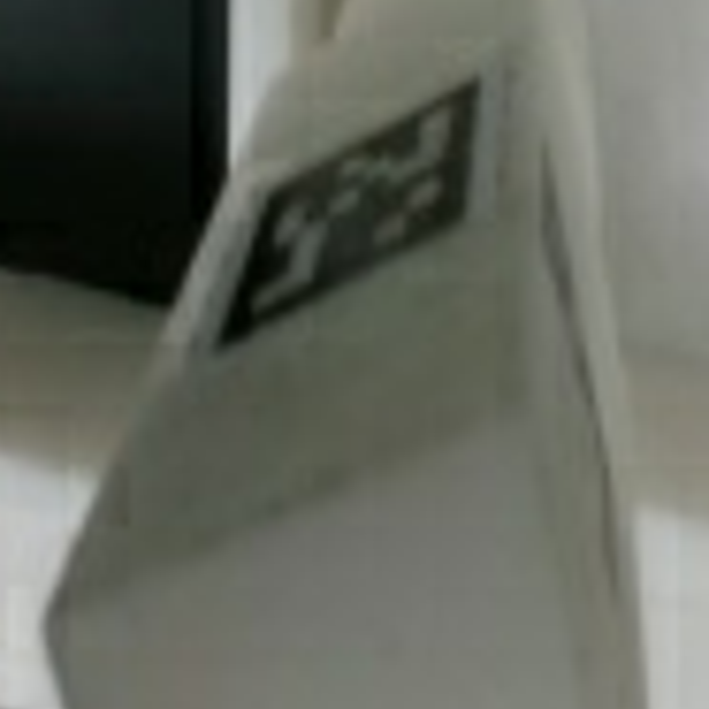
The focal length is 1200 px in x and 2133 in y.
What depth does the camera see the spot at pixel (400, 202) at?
~95 mm.
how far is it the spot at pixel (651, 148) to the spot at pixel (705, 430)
~22 mm.
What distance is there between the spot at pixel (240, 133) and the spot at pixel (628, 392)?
~56 mm.
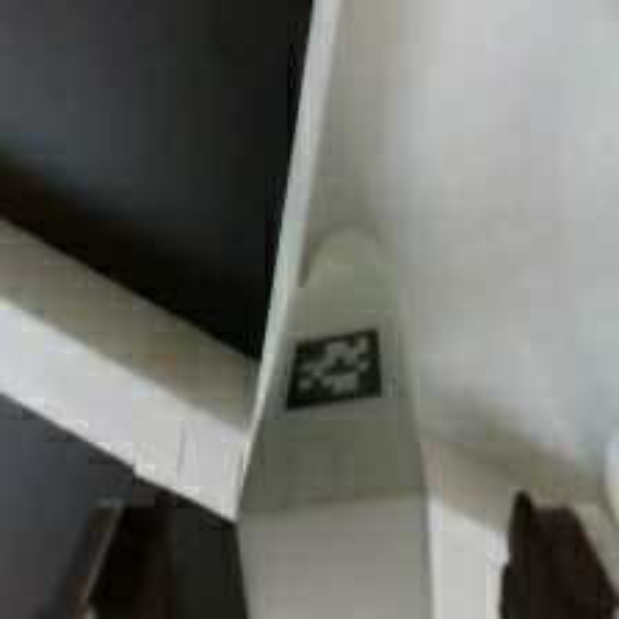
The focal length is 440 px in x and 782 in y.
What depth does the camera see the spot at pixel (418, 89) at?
~144 mm.
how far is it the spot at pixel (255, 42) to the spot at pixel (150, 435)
~83 mm.
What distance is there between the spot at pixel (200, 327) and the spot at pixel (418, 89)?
~95 mm.
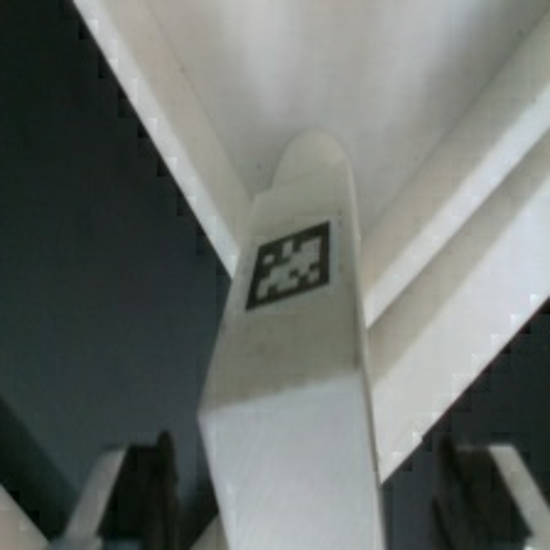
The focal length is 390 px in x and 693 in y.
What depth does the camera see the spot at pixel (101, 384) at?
~196 mm.
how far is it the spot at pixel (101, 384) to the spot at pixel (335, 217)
~145 mm.
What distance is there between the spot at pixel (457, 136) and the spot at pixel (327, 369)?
~97 mm.
